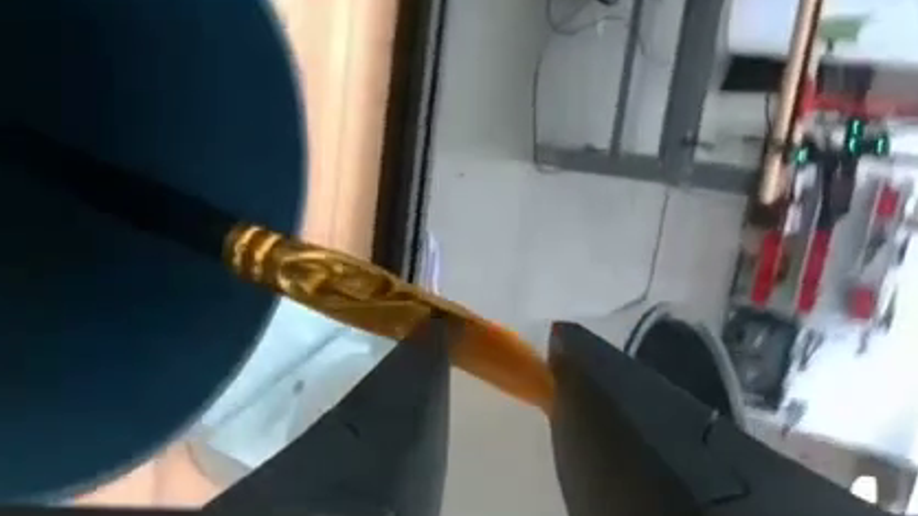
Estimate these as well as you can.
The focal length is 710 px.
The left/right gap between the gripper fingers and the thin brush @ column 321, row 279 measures 0.029 metres to the left.
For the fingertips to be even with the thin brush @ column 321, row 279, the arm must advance 0.006 metres.
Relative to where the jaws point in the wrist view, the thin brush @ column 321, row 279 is 0.017 metres up.
